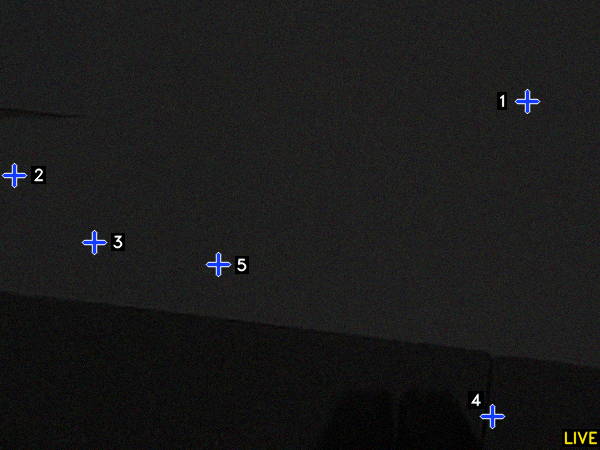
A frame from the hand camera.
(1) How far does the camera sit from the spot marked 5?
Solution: 643mm
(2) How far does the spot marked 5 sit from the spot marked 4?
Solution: 188mm
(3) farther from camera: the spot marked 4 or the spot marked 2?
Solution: the spot marked 2
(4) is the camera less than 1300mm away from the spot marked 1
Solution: yes
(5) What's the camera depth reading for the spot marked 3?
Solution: 657mm
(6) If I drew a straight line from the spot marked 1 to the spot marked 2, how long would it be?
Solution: 304mm
